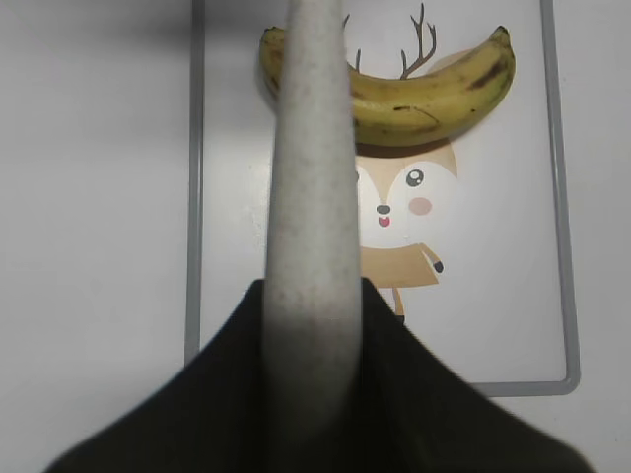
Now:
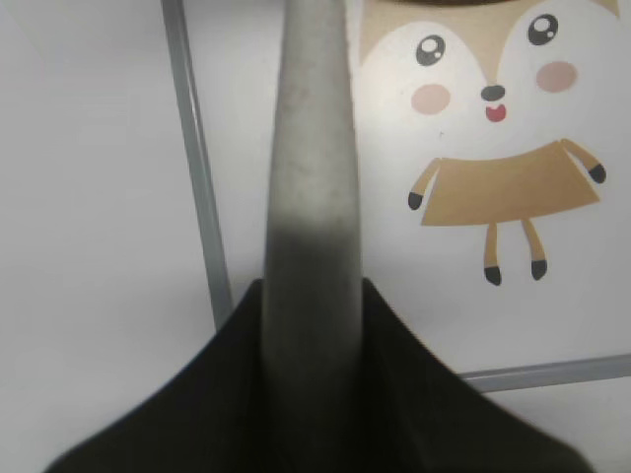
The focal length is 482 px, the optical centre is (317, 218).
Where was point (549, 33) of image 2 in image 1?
[418, 180]
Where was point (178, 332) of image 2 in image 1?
[156, 337]
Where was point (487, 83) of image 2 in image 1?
[381, 203]
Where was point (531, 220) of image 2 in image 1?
[398, 289]
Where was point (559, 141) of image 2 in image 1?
[418, 244]
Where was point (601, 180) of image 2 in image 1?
[440, 271]
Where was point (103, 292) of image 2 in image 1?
[106, 301]
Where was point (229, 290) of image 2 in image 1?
[198, 310]
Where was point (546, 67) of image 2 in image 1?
[415, 200]
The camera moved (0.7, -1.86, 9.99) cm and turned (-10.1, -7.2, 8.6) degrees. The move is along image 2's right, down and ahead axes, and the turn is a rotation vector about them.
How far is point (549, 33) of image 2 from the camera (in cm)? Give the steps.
Same point in image 1: (418, 180)
Lens distortion: small
Without the rotation = (418, 180) rotated by (10.1, 7.2, -8.6) degrees = (474, 69)
Parallax in x = 474 - 549 = -75 px
Pixels from centre = 474 - 317 = 157 px
Depth = (focal length * move right - pixels from centre * move ahead) / parallax = (482 * 0.7 - 157 * 9.99) / (-75) = (337.4 - 1568.43) / (-75) = -1231.03 / (-75) = 16.4 cm
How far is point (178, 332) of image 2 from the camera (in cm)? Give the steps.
Same point in image 1: (156, 337)
Lens distortion: small
Without the rotation = (156, 337) rotated by (10.1, 7.2, -8.6) degrees = (237, 264)
Parallax in y = 264 - 332 = -68 px
Pixels from centre = 264 - 218 = 46 px
Depth = (focal length * move down - pixels from centre * move ahead) / parallax = (482 * (-1.86) - 46 * 9.99) / (-68) = (-896.52 - 459.54) / (-68) = -1356.06 / (-68) = 19.9 cm
